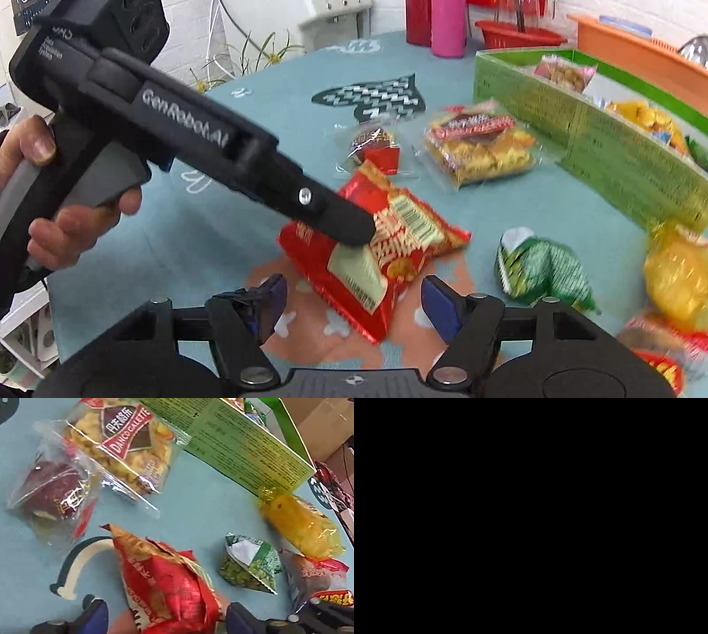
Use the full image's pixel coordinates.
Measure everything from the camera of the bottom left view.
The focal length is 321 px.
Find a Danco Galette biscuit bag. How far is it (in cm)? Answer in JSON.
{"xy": [121, 440], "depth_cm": 22.1}
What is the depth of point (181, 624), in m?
0.135
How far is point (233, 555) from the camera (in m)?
0.225
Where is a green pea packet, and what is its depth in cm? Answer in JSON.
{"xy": [250, 567], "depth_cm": 22.0}
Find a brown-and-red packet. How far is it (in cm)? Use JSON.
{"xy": [316, 578], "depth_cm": 25.9}
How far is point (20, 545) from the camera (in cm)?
16.3
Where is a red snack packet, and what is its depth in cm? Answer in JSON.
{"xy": [172, 613], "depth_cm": 13.8}
